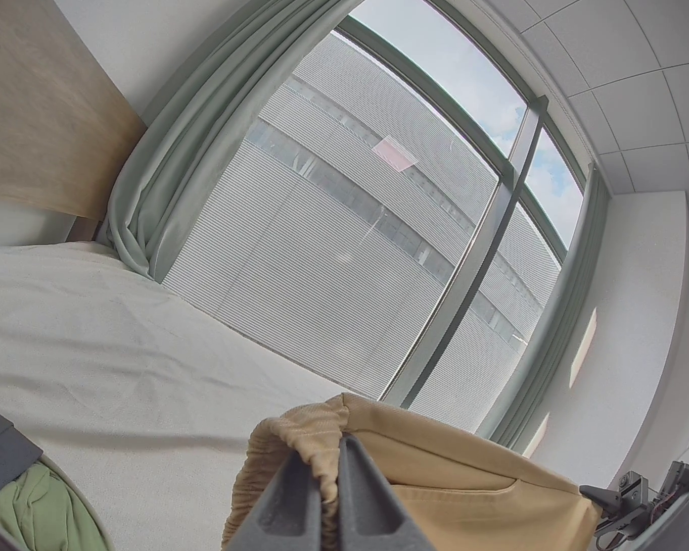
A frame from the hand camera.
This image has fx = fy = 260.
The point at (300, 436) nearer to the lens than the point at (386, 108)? yes
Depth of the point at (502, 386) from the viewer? About 1.57 meters.
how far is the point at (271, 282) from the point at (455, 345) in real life ~1.05 meters
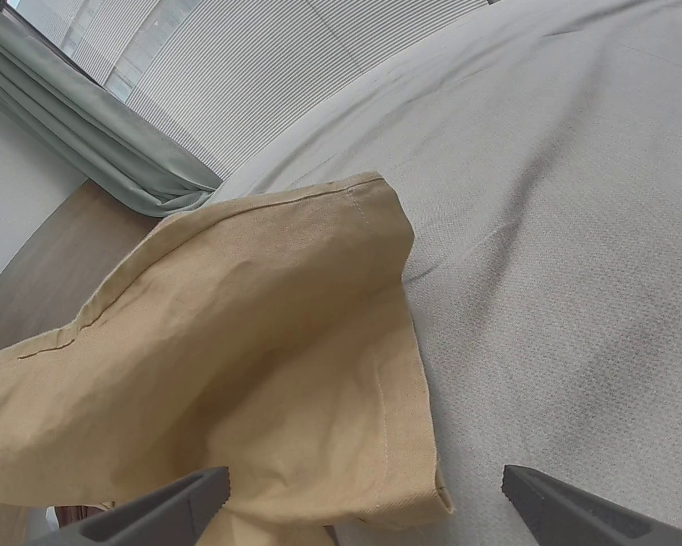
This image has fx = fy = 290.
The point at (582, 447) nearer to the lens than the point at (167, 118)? yes
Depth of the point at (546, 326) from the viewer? About 0.10 meters.
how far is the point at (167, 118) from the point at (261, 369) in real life ~1.41 meters
